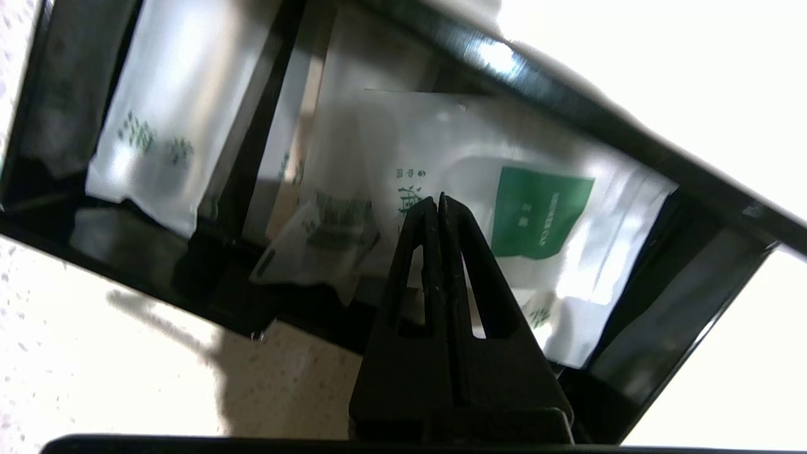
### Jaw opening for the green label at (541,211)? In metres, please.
0.028 m

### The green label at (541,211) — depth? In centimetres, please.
13.7 cm

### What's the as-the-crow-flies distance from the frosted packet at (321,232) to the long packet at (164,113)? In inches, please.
2.4 in

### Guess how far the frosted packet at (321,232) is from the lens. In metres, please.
0.139 m

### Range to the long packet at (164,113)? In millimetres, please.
127 mm

